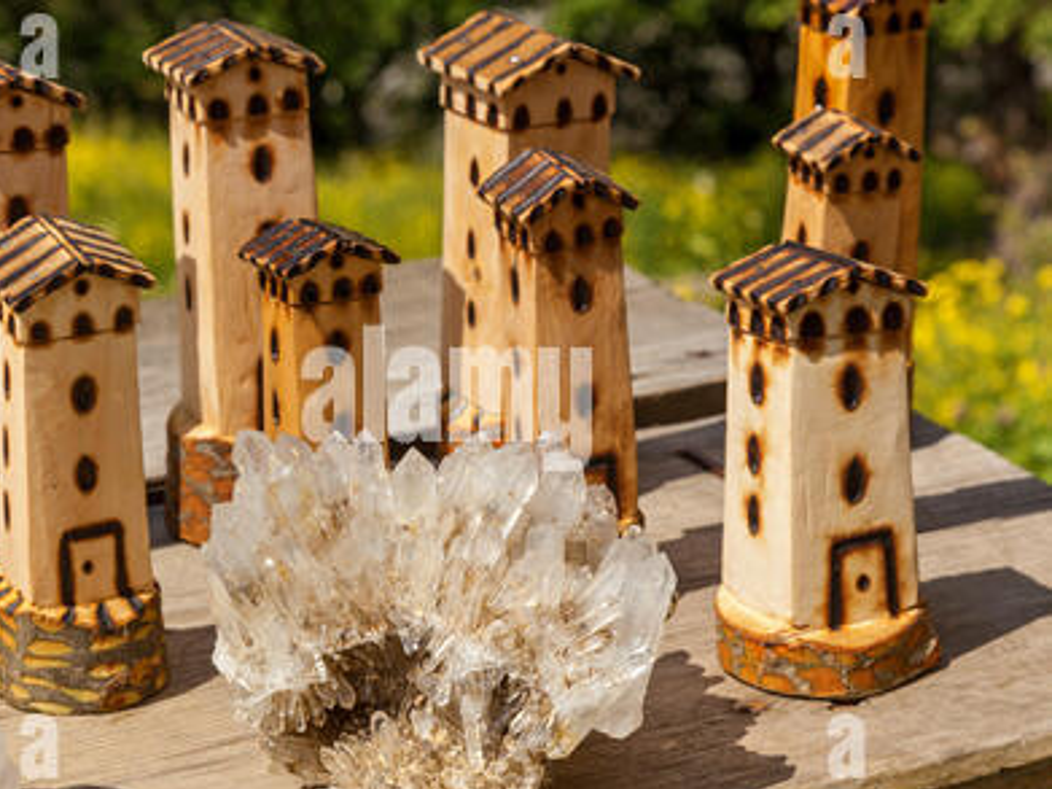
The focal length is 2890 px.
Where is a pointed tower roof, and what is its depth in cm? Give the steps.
Position in the image: (507, 52)
Endpoints: (421, 49), (639, 71)
Apparent size = sqrt((639 - 421)^2 + (71 - 49)^2) = 219 px
True size: about 6.5 cm
Distance from the camera = focal length * true size / apparent size = 2890 * 6.5 / 219 = 85.8 cm
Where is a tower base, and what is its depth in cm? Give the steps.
Position in the image: (824, 653)
Endpoints: (719, 647), (937, 658)
Apparent size = sqrt((937 - 719)^2 + (658 - 647)^2) = 218 px
True size: about 5.9 cm
Distance from the camera = focal length * true size / apparent size = 2890 * 5.9 / 218 = 78.2 cm
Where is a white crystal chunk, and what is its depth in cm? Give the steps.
Position in the image: (431, 618)
Endpoints: (211, 591), (657, 644)
Apparent size = sqrt((657 - 211)^2 + (644 - 591)^2) = 449 px
True size: about 11.4 cm
Distance from the camera = focal length * true size / apparent size = 2890 * 11.4 / 449 = 73.4 cm
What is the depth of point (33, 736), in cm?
77.5
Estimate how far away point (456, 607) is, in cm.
73.0
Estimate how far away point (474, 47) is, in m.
0.87
